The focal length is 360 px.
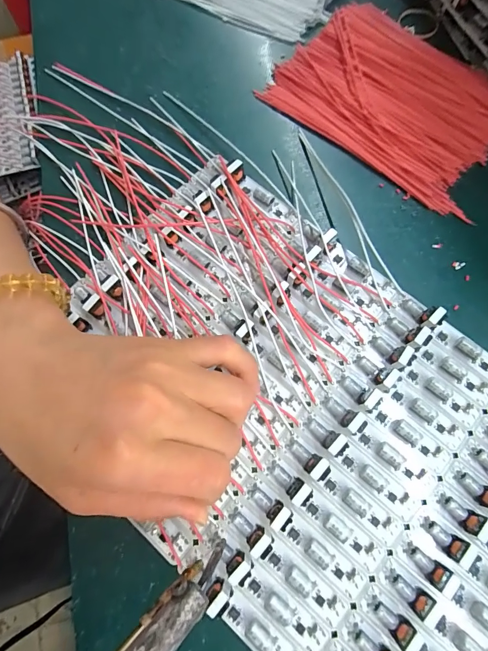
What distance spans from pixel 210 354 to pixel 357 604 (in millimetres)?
139

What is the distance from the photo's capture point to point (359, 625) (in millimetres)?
168

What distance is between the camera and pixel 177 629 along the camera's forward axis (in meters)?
0.130

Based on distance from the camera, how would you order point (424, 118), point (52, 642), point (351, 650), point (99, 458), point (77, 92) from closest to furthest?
point (99, 458)
point (351, 650)
point (424, 118)
point (77, 92)
point (52, 642)

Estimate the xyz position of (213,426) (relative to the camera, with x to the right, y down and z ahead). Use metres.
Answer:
(-0.013, 0.044, 0.158)

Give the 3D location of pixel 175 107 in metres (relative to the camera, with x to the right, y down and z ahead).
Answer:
(-0.048, -0.153, 0.257)

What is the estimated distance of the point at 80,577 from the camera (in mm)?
181

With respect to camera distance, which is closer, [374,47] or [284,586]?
[284,586]

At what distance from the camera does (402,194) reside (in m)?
0.236

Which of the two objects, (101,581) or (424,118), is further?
(424,118)

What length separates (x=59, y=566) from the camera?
290mm

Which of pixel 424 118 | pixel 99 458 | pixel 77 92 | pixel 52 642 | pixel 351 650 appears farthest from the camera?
pixel 52 642

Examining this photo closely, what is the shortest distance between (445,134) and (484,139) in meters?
0.025

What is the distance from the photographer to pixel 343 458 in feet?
0.621

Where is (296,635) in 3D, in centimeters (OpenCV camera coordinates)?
(2.5, 14.6, 16.8)

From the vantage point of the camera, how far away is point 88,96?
0.860 ft

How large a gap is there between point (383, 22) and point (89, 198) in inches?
9.84

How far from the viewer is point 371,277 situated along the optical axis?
8.60 inches

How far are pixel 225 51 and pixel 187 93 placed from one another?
48 millimetres

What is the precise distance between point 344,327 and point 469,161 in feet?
0.463

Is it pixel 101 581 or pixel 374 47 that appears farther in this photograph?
pixel 374 47

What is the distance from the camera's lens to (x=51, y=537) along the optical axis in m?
0.299

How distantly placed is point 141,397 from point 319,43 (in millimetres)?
276
